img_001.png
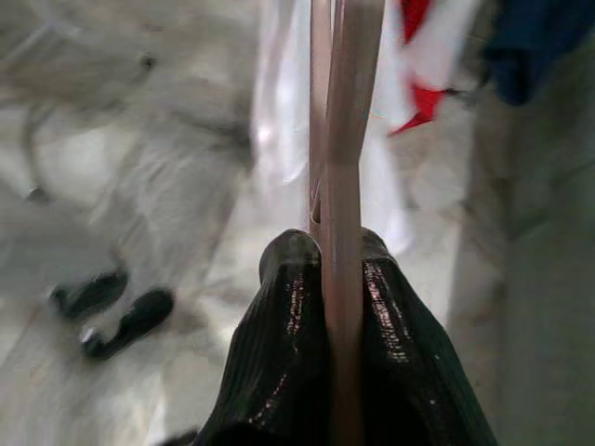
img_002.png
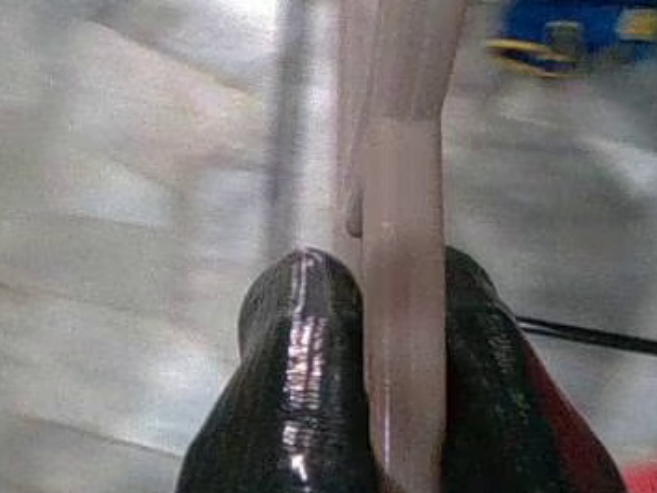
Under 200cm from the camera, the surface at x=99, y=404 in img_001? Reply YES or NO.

YES

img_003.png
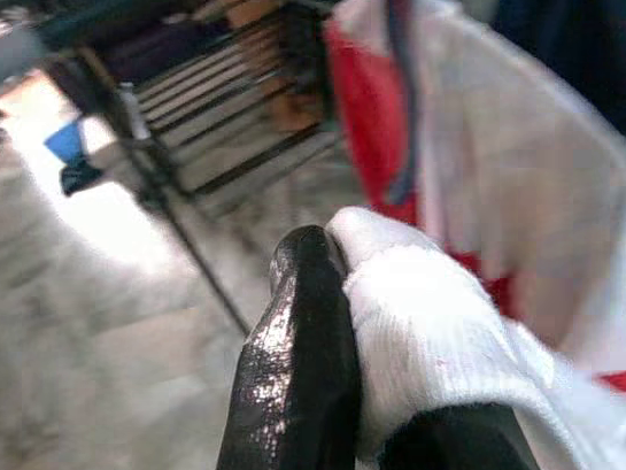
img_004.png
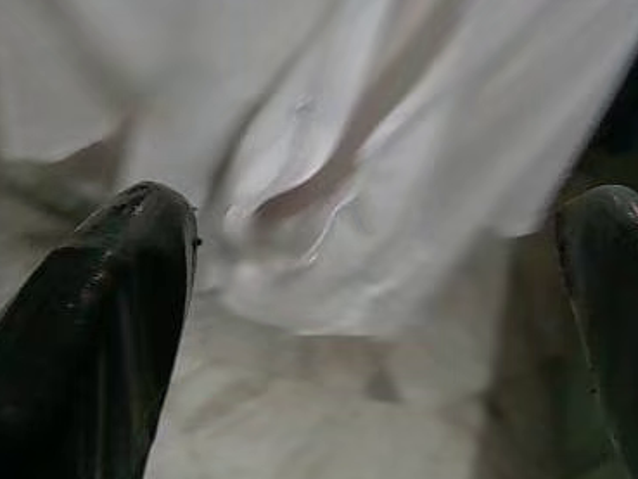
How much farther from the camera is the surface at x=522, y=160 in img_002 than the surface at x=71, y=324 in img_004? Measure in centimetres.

87.4cm

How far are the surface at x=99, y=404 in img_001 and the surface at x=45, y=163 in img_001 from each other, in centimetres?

55.7cm

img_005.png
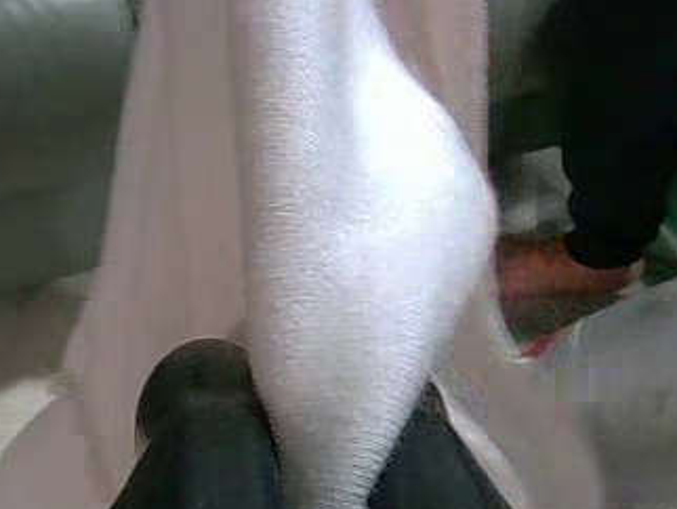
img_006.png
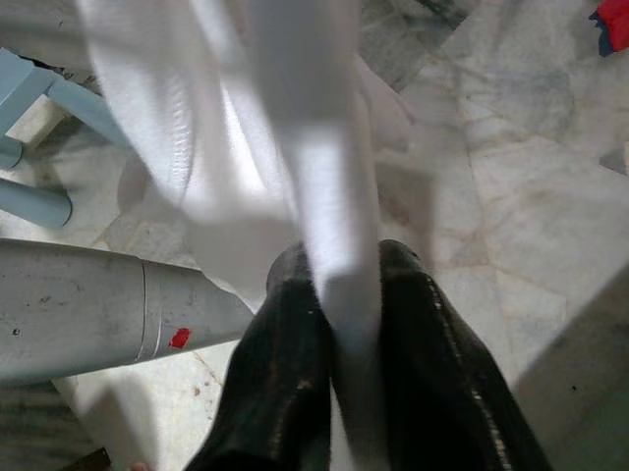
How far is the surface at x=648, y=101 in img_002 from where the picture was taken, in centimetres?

99.7cm

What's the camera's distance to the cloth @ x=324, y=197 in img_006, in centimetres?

6.1cm

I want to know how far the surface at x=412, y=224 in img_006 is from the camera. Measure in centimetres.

79.2cm

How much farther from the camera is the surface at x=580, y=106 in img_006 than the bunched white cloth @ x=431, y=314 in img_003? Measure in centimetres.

71.8cm

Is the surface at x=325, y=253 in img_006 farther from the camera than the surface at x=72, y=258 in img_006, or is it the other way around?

The surface at x=72, y=258 in img_006

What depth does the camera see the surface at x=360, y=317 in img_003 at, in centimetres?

6.3cm

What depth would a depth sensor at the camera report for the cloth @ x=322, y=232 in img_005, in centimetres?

7.2cm

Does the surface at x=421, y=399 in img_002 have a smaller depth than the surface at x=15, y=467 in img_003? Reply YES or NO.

YES

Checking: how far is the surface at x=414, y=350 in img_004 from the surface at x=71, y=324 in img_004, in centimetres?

93.0cm

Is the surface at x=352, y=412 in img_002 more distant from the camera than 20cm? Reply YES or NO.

NO

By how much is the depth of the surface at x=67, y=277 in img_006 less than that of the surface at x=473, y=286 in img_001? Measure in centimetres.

60.2cm

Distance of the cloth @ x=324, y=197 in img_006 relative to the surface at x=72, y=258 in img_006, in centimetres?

24.7cm

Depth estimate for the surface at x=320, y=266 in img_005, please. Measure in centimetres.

7.1cm

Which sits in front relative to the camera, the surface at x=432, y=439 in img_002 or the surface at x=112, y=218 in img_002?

The surface at x=432, y=439 in img_002

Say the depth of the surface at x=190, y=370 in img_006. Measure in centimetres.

83.6cm

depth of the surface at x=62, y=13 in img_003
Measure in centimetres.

26.3cm

